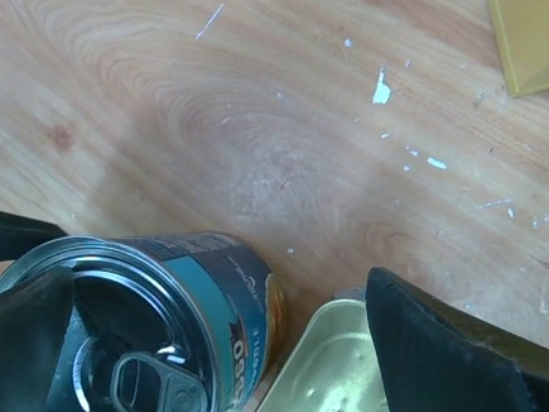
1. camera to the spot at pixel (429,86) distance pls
0.231 meters.
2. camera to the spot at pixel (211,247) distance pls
0.190 meters.
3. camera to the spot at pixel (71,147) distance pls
0.267 meters.
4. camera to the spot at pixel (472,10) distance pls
0.227 meters.
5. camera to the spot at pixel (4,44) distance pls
0.276 meters.
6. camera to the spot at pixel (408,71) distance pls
0.232 meters.
